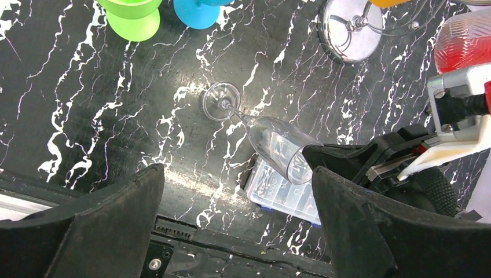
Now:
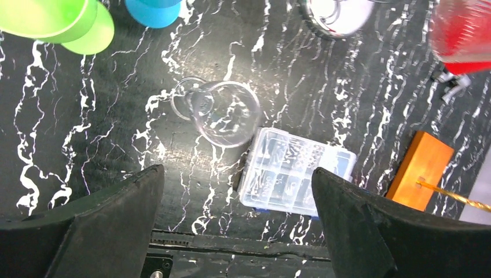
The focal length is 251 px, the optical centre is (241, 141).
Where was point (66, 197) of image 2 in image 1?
[85, 169]
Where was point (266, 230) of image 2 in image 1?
[265, 234]
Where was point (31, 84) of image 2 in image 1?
[78, 58]
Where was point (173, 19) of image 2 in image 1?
[211, 24]
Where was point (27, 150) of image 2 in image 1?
[60, 117]
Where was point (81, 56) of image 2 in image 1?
[127, 41]
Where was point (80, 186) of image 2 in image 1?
[100, 160]
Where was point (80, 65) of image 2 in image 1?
[124, 49]
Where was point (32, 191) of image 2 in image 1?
[56, 158]
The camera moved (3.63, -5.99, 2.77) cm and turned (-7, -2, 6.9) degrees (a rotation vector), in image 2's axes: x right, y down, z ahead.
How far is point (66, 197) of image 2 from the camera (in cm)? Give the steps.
In image 1: (85, 169)
Lens distortion: small
Corrected for the turn = (85, 169) rotated by (7, 2, -6.9) degrees = (101, 155)
Shift in y = 155 − 197 = -42 px
Pixels from centre = 155 − 141 = 14 px
Depth = (focal length × move down − pixels from centre × move ahead) / shift = (251 × (-5.99) − 14 × 2.77) / (-42) = (-1503.49 − 38.78) / (-42) = -1542.27 / (-42) = 36.7 cm
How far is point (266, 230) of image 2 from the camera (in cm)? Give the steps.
In image 1: (265, 234)
Lens distortion: small
Corrected for the turn = (265, 234) rotated by (7, 2, -6.9) degrees = (282, 197)
Shift in y = 197 − 230 = -33 px
Pixels from centre = 197 − 141 = 56 px
Depth = (focal length × move down − pixels from centre × move ahead) / shift = (251 × (-5.99) − 56 × 2.77) / (-33) = (-1503.49 − 155.12) / (-33) = -1658.61 / (-33) = 50.3 cm
